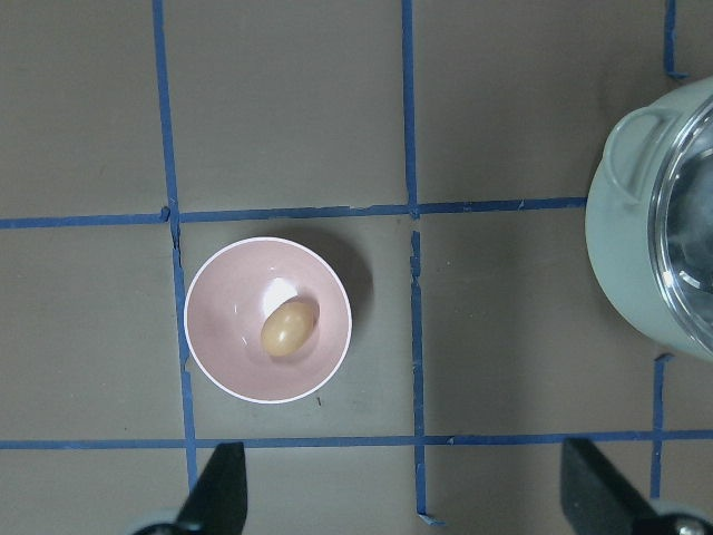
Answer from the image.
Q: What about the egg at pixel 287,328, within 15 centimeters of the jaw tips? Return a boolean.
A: false
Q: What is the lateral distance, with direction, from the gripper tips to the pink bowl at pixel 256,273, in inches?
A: 4.5 inches left or so.
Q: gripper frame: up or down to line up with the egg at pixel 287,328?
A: It's down.
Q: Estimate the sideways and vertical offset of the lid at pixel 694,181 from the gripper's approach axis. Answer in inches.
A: Move the gripper 10.8 inches right and 4.0 inches up.
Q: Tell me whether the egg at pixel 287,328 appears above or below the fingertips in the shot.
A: In the shot, the egg at pixel 287,328 is above the fingertips.
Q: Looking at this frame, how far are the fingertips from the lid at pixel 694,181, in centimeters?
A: 41.8 centimeters.
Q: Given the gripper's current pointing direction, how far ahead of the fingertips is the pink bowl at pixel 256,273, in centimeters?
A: That'd be 34.5 centimeters.
